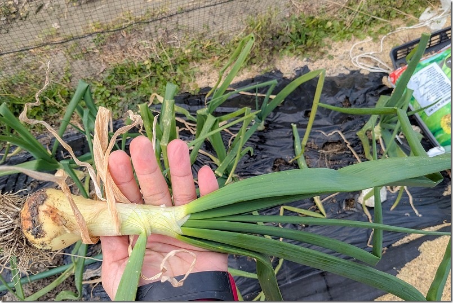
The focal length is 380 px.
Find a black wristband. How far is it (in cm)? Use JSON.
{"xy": [190, 288], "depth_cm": 40.7}
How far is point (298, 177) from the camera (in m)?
0.367
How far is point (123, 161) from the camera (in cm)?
43.6
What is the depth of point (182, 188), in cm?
46.0
